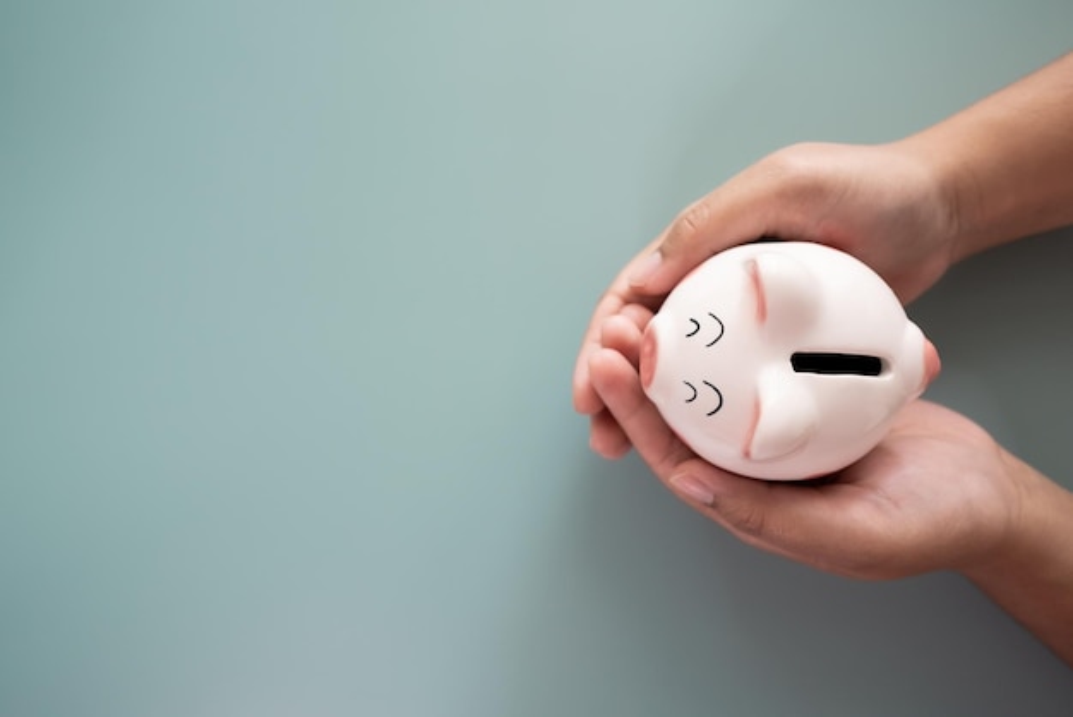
the piggy bank at (784, 359) depth value = 34.5 cm
pixel (864, 553) observed depth = 39.1 cm
more distant of pixel (995, 14) / pixel (825, 187) = Pixel (995, 14)
pixel (964, 153) z distance from camera = 47.0 cm
distance between the piggy bank at (784, 359) and pixel (825, 187) = 12.7 cm
3D distance between pixel (864, 553) and pixel (964, 153) = 22.0 cm
